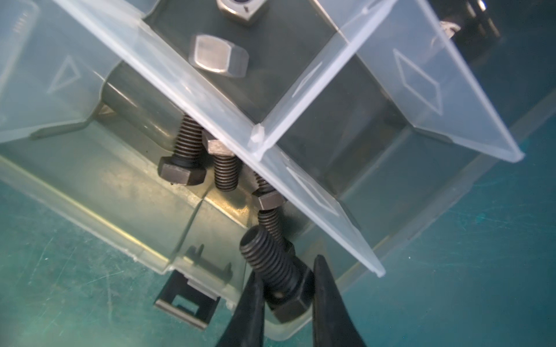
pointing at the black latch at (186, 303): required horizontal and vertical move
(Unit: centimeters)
left 4.2 centimeters; down 0.3 centimeters
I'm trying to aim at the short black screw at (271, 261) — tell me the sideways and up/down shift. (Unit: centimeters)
left 0.3 centimeters; up 2.9 centimeters
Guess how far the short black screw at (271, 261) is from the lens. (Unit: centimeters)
6.9 centimeters
